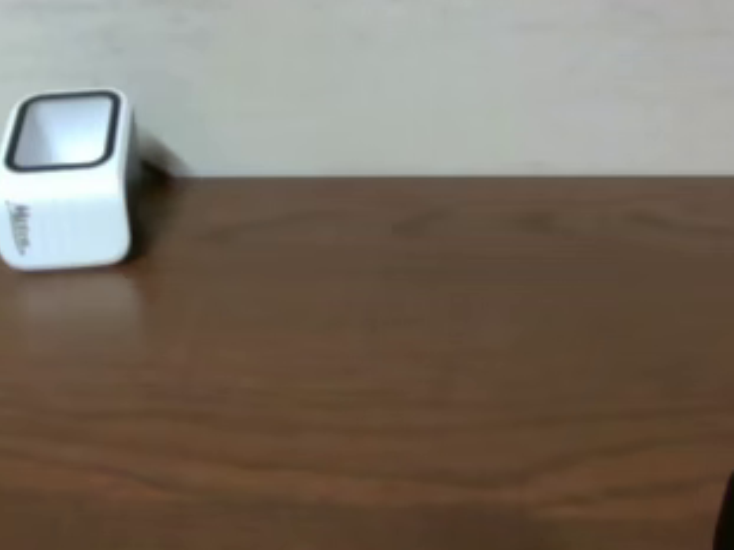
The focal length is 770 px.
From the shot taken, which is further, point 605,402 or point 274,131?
point 274,131

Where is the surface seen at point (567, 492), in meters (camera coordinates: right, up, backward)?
(0.083, -0.091, -0.327)

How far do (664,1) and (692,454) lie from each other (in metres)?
0.330

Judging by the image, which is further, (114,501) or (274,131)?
(274,131)

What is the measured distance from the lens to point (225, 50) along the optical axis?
1.854ft

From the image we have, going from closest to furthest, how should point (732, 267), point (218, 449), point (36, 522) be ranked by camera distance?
point (36, 522)
point (218, 449)
point (732, 267)

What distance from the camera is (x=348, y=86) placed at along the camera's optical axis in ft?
1.884

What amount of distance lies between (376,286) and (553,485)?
0.578 feet

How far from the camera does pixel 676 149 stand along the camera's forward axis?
0.588 metres

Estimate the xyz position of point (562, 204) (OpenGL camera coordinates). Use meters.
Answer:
(0.139, 0.051, -0.560)

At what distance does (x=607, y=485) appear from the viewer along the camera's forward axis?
330mm

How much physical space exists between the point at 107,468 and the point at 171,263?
18.7cm

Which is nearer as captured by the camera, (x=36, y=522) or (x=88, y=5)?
(x=36, y=522)

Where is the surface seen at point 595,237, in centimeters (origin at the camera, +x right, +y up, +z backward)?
(15.0, 2.5, -51.8)

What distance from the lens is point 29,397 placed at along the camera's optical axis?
1.248 ft

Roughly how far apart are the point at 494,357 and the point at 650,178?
0.268 metres

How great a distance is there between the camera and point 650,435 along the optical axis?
1.171ft

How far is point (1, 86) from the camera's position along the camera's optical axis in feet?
1.921

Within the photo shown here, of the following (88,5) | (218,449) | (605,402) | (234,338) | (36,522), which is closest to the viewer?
(36,522)

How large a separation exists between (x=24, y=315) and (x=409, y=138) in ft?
1.009

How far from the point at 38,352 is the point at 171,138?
0.245 meters

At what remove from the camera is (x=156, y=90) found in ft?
1.910

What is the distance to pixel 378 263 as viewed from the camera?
494 mm
